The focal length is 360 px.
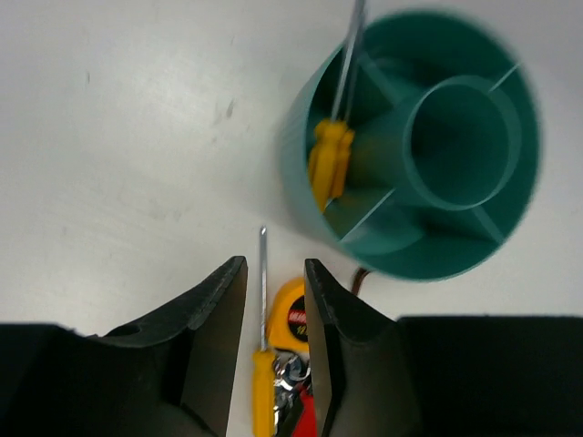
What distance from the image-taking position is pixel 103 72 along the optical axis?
0.24 m

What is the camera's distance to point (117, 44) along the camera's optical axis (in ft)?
0.79

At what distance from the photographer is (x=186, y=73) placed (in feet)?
0.83

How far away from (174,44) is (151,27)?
0.02 m

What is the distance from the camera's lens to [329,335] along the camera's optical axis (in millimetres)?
76

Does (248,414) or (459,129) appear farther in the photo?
(248,414)

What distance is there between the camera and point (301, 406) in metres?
0.27

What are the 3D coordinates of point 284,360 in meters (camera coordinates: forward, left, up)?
(0.281, 0.002, -0.108)

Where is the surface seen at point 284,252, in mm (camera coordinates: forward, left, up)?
(280, 2, -22)

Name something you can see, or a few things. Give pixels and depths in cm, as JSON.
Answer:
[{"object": "yellow-handled screwdriver", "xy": [262, 381], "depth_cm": 27.0}]

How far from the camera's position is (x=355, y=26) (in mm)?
177

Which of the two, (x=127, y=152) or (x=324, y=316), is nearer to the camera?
(x=324, y=316)

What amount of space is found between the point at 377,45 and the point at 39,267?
272 mm

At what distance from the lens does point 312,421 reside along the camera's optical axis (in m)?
0.27

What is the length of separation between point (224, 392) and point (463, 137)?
17.8 cm

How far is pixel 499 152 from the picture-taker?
18.0cm

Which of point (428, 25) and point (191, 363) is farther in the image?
point (428, 25)

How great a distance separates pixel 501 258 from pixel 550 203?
2.86 inches
